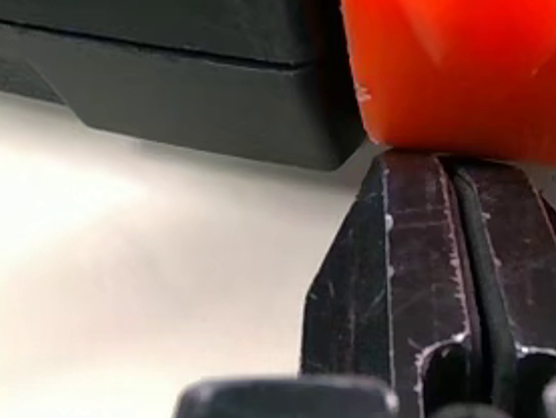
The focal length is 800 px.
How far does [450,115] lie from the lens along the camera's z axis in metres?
0.072

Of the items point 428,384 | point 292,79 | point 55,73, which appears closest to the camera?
point 428,384

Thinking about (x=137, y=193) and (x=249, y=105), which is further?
(x=137, y=193)

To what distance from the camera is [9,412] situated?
107 millimetres

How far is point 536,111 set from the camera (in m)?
0.068

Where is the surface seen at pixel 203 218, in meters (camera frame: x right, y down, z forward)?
(-0.010, 0.001, 0.114)

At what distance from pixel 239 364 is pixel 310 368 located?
0.129 feet

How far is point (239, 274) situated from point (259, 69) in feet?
0.118

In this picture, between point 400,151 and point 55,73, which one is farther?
point 55,73

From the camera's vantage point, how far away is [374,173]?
0.080m

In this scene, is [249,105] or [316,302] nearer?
[316,302]

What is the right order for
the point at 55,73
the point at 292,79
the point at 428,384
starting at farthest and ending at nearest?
the point at 55,73 > the point at 292,79 > the point at 428,384

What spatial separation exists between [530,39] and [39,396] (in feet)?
0.255

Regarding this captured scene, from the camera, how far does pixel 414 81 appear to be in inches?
2.74

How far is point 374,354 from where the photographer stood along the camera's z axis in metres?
0.061

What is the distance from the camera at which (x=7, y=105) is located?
0.443 feet

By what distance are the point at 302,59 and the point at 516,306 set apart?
32 millimetres

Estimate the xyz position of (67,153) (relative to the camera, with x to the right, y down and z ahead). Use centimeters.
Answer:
(-3.2, -0.9, 12.6)

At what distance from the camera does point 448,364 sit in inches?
2.38

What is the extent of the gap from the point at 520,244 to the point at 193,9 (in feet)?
0.121

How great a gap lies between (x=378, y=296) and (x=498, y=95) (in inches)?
0.81

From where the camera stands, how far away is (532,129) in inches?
2.78

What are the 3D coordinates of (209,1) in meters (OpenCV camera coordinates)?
(-0.006, -0.019, 0.073)
